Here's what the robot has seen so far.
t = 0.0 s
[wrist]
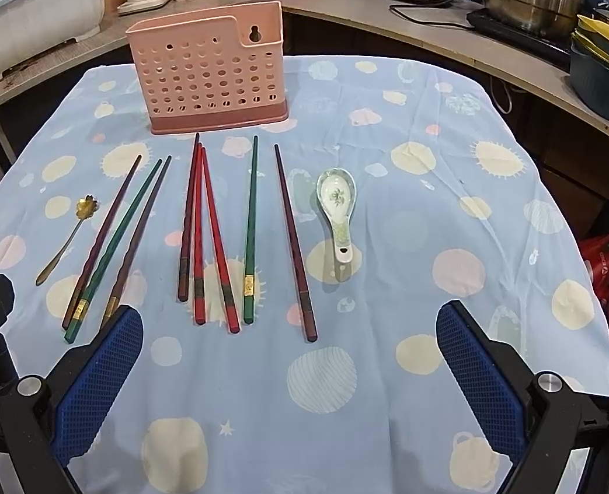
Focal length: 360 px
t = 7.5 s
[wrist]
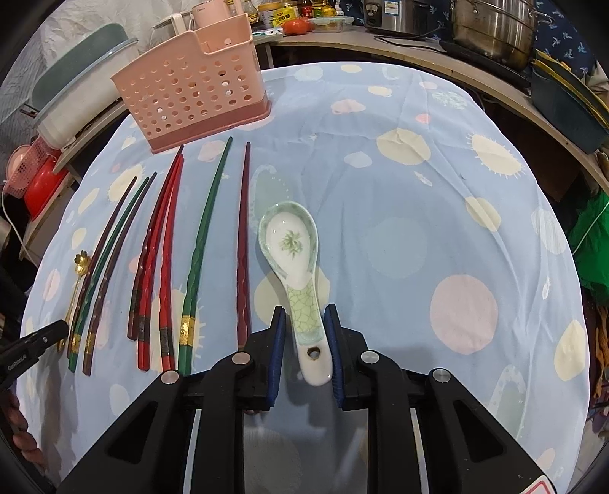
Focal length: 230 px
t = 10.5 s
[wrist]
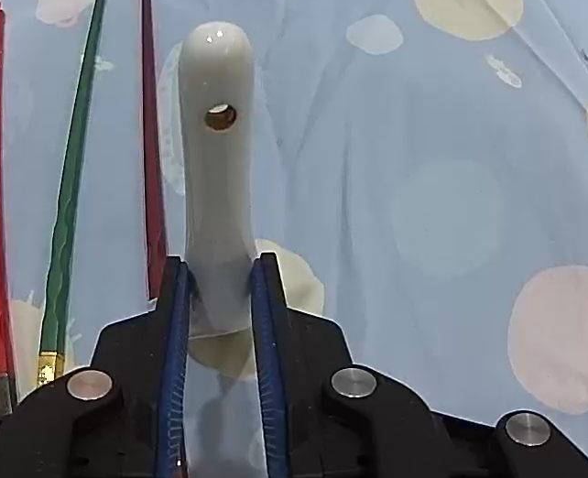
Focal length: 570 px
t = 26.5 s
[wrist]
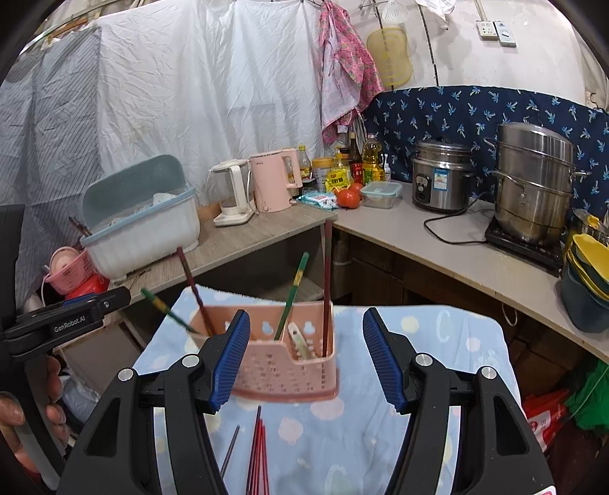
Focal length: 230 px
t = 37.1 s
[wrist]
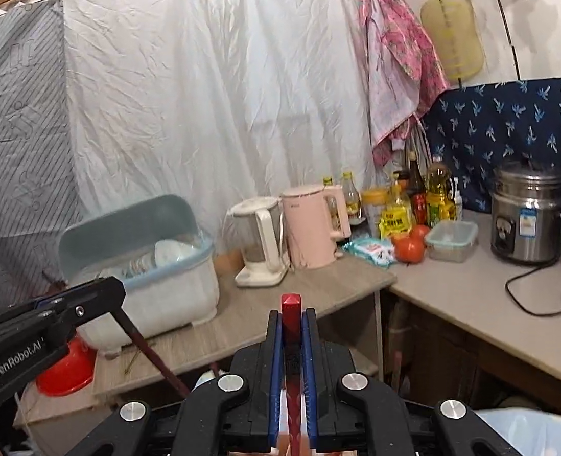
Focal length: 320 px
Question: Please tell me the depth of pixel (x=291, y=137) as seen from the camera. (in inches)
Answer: about 42.0 inches

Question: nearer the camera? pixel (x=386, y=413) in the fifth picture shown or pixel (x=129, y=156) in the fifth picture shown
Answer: pixel (x=386, y=413) in the fifth picture shown

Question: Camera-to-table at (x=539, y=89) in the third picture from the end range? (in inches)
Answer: about 8.0 inches

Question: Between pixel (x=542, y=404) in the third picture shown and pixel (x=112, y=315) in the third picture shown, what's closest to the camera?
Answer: pixel (x=542, y=404) in the third picture shown

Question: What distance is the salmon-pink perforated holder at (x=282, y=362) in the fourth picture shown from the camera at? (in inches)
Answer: about 10.2 inches

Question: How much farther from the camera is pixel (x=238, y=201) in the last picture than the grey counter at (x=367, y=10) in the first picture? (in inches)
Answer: 9.5 inches

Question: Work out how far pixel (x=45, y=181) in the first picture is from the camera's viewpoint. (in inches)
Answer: about 14.9 inches

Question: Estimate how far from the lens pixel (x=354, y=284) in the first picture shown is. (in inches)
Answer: about 11.2 inches

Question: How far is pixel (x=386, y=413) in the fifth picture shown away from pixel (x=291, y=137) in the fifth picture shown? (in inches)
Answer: about 41.9 inches

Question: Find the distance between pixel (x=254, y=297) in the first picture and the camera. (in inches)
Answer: about 11.0 inches

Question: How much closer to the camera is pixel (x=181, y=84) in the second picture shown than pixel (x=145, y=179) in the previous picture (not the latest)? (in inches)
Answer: 18.3 inches

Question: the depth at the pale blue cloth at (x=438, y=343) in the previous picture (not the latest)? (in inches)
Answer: about 13.5 inches

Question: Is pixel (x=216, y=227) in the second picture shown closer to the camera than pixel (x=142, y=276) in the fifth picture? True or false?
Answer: true

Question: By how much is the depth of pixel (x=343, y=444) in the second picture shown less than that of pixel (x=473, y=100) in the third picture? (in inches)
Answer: 4.5 inches

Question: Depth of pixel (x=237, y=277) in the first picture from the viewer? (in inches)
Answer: about 11.5 inches

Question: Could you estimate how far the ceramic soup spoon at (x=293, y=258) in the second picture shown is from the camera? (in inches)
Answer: about 5.6 inches

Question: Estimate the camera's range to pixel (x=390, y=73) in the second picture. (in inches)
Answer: about 11.0 inches

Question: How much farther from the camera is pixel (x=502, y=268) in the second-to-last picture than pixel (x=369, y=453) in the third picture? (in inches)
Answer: 15.0 inches

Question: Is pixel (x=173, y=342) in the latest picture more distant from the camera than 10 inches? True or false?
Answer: true

